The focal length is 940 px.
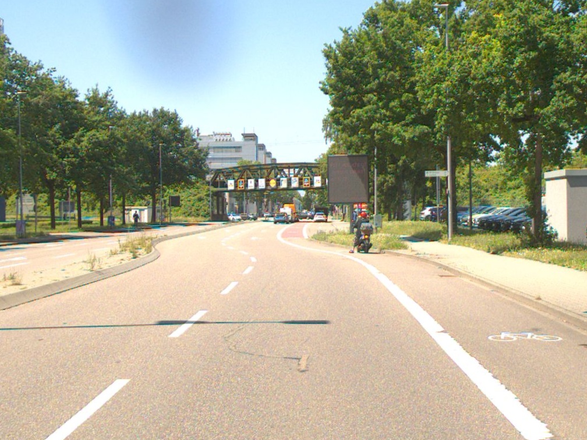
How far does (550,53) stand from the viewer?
28.2m

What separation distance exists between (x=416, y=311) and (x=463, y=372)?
18.3 ft

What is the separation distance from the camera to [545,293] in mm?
16135

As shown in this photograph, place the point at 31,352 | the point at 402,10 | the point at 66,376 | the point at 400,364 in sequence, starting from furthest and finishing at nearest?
the point at 402,10
the point at 31,352
the point at 400,364
the point at 66,376

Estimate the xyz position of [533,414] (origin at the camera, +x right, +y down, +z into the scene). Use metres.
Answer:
(1.83, 1.42, 7.13)

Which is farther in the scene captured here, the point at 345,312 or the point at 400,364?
the point at 345,312

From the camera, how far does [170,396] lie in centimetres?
800

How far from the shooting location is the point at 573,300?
48.2 ft

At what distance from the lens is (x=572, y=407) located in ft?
24.5

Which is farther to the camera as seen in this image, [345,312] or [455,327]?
[345,312]

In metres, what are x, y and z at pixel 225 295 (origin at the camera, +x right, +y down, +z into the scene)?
(-1.24, 1.34, 17.41)

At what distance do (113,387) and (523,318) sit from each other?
698 cm

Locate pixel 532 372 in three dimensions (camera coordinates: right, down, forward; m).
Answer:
(2.30, 1.40, 8.97)

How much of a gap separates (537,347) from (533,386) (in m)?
2.49

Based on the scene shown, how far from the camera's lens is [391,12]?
164ft

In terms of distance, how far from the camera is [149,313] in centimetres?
1434

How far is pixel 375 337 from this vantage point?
38.0 feet

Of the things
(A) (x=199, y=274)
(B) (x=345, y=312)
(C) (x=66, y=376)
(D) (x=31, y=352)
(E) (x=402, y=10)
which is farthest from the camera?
(E) (x=402, y=10)

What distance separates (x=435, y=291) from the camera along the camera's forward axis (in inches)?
711

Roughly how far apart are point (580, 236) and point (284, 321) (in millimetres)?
24440

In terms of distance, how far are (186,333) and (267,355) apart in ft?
7.36

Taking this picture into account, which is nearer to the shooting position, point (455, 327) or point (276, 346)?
point (276, 346)

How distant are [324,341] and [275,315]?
3020mm
